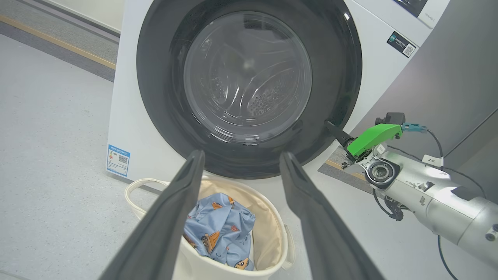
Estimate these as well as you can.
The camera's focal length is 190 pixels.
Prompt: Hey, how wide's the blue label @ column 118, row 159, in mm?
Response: The physical width of the blue label @ column 118, row 159 comes out to 73 millimeters.

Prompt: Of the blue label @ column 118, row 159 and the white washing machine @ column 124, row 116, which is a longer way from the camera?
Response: Given the blue label @ column 118, row 159 and the white washing machine @ column 124, row 116, the farther one from the lens is the blue label.

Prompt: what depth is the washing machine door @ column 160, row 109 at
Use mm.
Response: In this image, the depth of the washing machine door @ column 160, row 109 is roughly 453 millimeters.

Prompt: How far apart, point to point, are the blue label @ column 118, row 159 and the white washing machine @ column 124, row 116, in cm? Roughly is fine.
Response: The distance separating the blue label @ column 118, row 159 and the white washing machine @ column 124, row 116 is roughly 17 centimeters.

